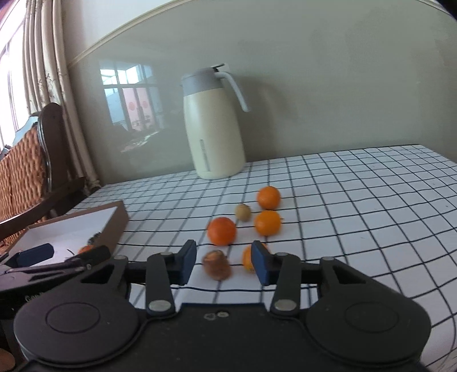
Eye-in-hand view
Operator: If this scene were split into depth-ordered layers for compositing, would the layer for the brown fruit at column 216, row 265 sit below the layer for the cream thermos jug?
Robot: No
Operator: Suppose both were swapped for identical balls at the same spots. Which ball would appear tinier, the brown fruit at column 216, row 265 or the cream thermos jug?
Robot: The cream thermos jug
